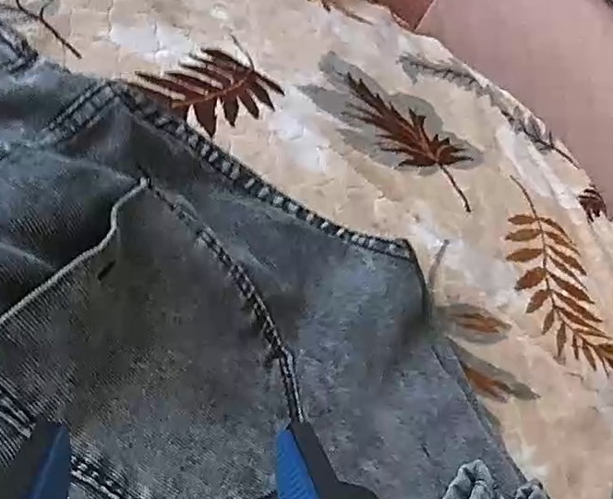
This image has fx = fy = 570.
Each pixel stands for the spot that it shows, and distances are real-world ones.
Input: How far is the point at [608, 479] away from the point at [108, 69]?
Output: about 42.3 centimetres
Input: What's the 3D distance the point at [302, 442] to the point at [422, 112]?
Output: about 39.5 centimetres
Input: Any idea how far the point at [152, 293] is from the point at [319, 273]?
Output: about 9.8 centimetres
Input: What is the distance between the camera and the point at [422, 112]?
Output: about 45.9 centimetres
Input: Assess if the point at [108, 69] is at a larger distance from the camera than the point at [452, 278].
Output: no
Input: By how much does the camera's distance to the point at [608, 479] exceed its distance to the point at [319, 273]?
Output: about 6.6 centimetres
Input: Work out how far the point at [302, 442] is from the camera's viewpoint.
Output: about 10.8 centimetres
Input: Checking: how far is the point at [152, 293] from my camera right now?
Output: about 19.5 centimetres
